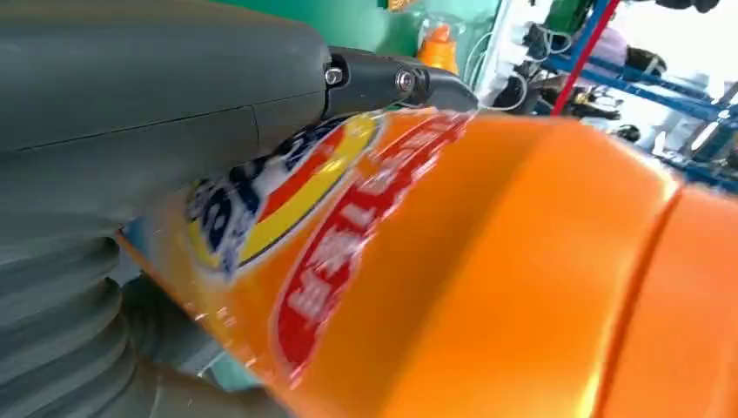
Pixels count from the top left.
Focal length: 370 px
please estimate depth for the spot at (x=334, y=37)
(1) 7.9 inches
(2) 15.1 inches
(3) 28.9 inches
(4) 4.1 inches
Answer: 2
